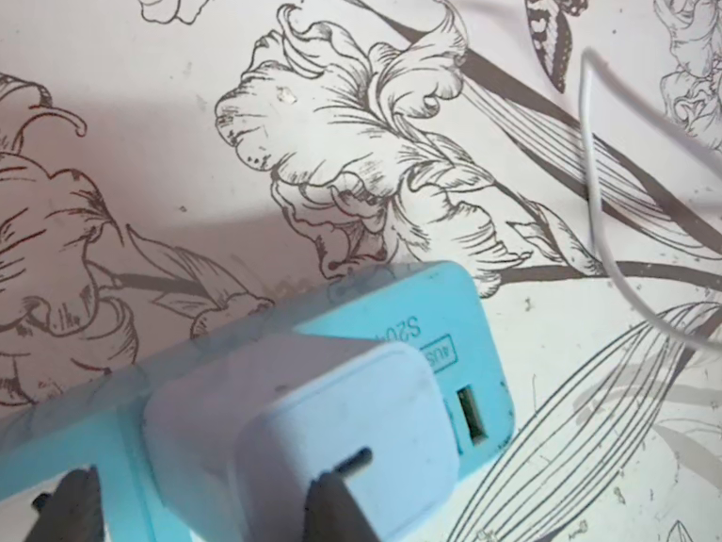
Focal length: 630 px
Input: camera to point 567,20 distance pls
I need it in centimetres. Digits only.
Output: 27.6
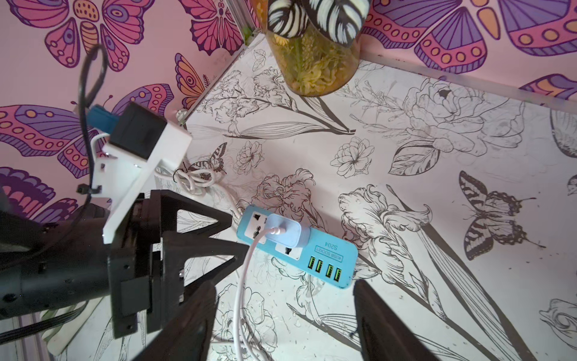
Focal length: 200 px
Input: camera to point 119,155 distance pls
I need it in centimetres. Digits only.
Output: 13.7
